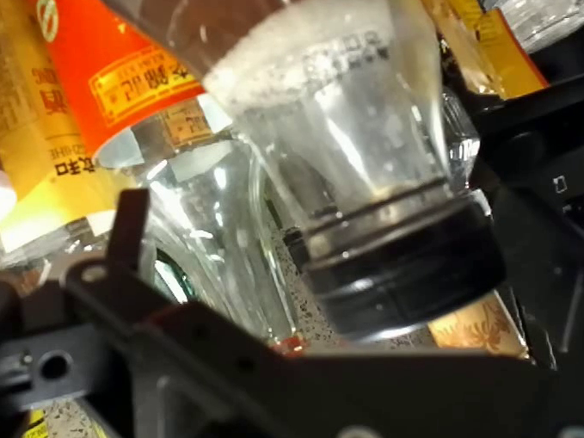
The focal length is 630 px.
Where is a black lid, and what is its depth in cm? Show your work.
Location: (386, 289)
Endpoints: (323, 311), (495, 240)
Apparent size = sqrt((495 - 323)^2 + (311 - 240)^2) = 186 px
Physical size ≈ 3.8 cm
Distance = focal length * physical size / apparent size = 630 * 3.8 / 186 = 12.9 cm
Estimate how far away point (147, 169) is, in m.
0.261
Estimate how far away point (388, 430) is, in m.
0.072
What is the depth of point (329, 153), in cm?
13.5
